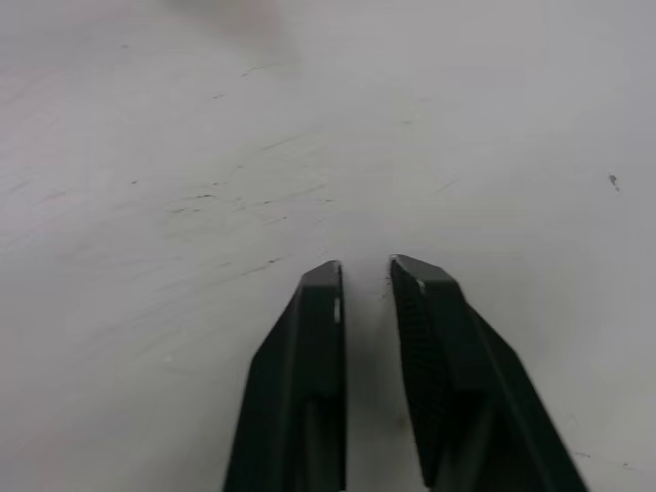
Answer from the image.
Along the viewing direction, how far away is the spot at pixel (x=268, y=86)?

Roughly 4.3 in from the viewpoint.

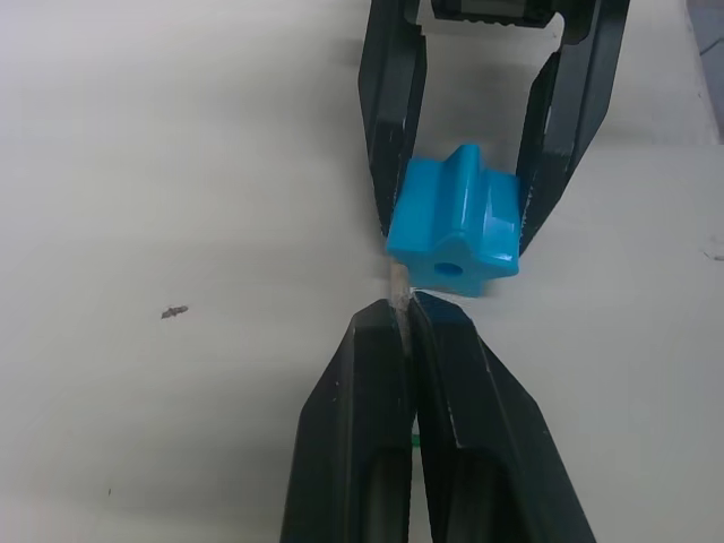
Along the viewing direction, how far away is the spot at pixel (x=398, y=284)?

Roughly 4.7 in from the viewpoint.

